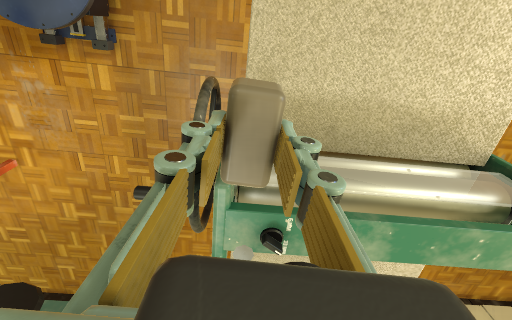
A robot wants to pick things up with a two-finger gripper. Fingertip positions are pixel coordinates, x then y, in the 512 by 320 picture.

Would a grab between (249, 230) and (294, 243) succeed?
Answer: Yes

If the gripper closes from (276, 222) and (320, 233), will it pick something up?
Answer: No

